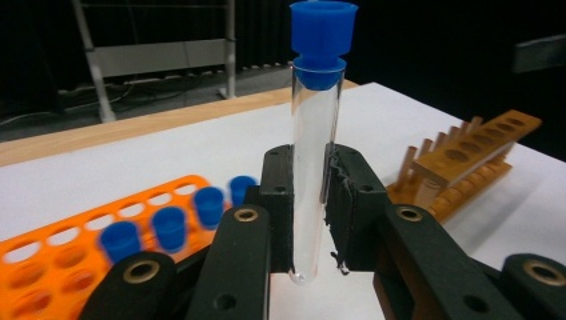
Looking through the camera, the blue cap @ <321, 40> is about 6.2 centimeters away.
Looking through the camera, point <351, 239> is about 7.8 centimeters away.
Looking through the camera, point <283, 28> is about 244.3 centimeters away.
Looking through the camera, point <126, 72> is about 156.4 centimeters away.
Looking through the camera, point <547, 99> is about 78.4 centimeters away.
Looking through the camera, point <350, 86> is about 68.7 centimeters away.
